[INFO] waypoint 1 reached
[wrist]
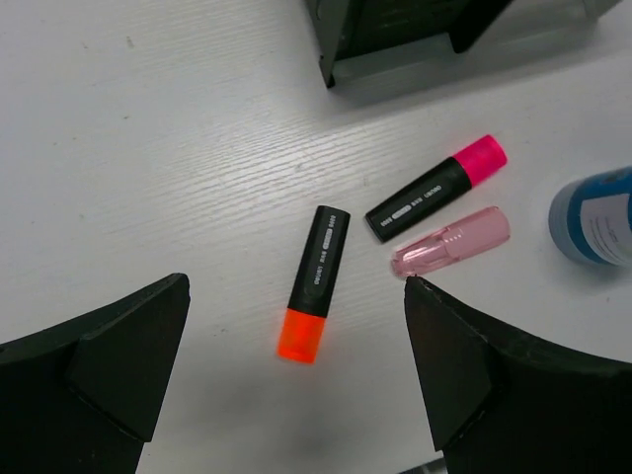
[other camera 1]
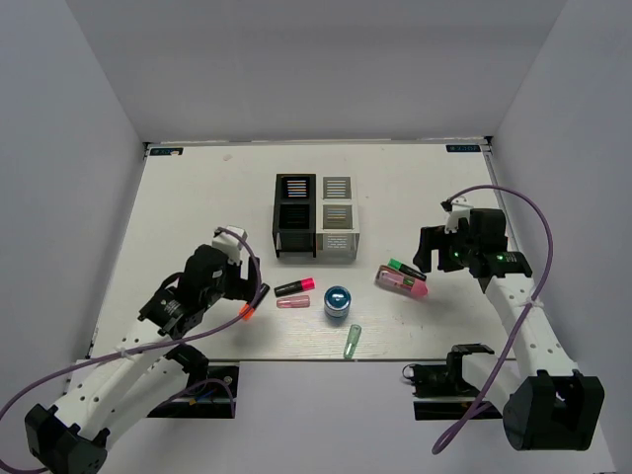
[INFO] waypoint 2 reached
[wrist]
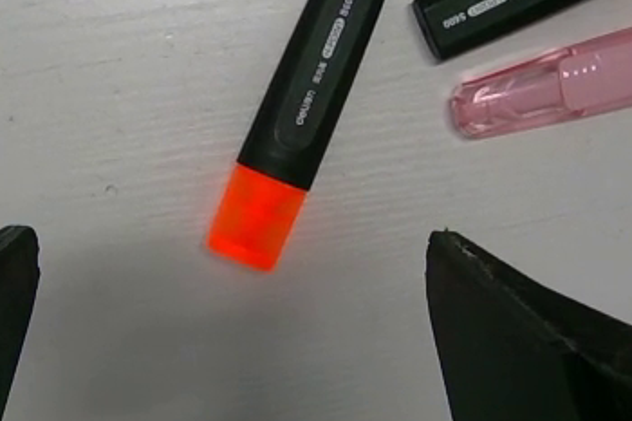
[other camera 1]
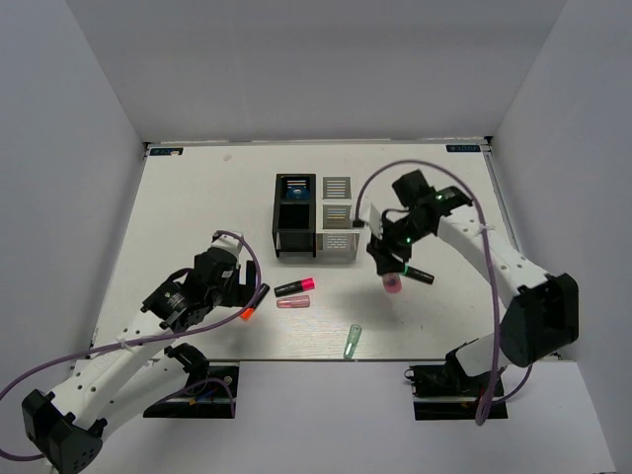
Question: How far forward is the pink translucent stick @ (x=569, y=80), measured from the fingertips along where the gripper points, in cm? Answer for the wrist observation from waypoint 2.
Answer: approx. 9.7 cm

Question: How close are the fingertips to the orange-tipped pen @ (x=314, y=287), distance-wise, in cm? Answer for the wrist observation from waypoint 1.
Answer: approx. 10.8 cm

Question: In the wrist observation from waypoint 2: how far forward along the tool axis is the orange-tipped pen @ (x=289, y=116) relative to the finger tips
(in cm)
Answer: approx. 8.3 cm

